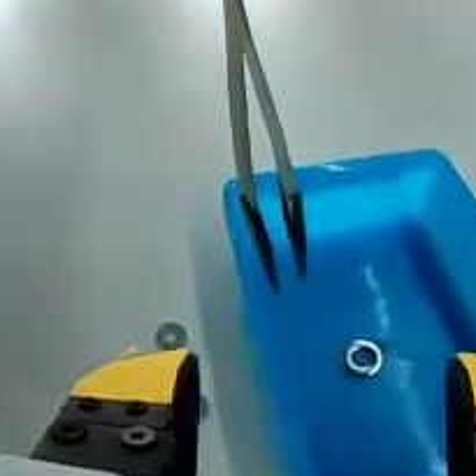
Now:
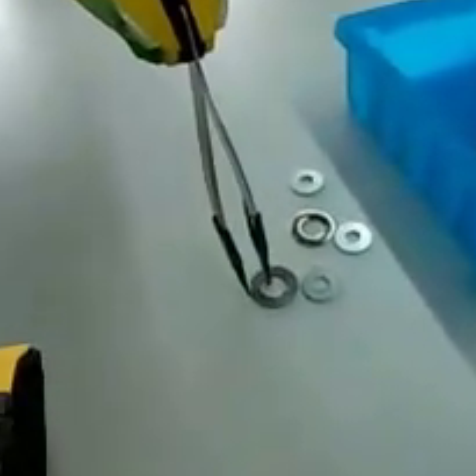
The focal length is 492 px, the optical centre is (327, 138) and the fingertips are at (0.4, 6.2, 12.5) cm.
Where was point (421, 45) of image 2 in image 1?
[337, 206]
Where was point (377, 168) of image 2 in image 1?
[238, 329]
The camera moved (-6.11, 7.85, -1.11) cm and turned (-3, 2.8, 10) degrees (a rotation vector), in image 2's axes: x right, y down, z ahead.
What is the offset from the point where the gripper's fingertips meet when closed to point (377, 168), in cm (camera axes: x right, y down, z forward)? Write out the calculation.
In image 1: (238, 329)
Lens distortion: too large to triangulate
Depth ≈ 24.1 cm
Right of the camera = (x - centre x) · depth / focal length = (377 - 327) · 24.1 / 492 = 2.4 cm
Down from the camera = (y - centre y) · depth / focal length = (168 - 138) · 24.1 / 492 = 1.5 cm
From the fingertips = (right, down, depth) - fingertips = (2.4, 1.5, 24.1) - (0.4, 6.2, 12.5) = (2.0, -4.7, 11.6) cm
Between the fingers? no
